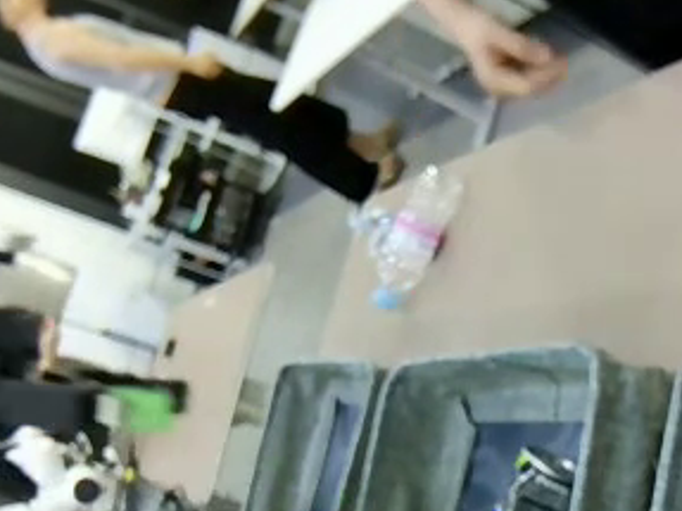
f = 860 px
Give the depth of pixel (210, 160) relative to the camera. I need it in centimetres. 527.4 cm.
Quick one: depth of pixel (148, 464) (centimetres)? 255.8 cm.
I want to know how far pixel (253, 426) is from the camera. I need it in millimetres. 1971 mm.
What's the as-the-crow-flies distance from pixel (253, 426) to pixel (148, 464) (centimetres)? 74.2 cm.
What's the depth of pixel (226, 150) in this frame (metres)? 5.374 m.
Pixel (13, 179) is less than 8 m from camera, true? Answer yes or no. Yes.
